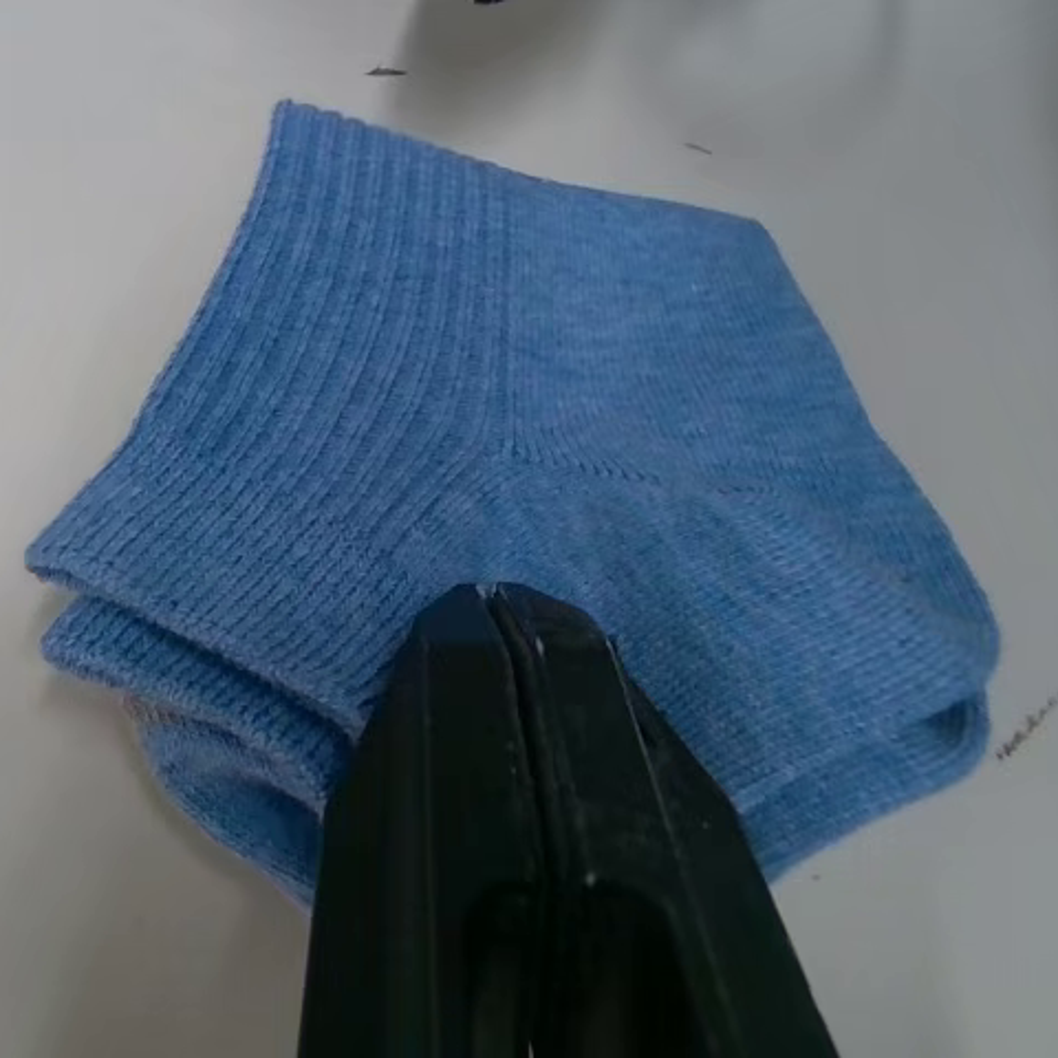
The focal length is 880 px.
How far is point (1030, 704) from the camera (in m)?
0.115
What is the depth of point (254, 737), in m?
0.086
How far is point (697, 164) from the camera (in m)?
0.165
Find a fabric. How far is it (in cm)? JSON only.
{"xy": [452, 369], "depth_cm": 11.6}
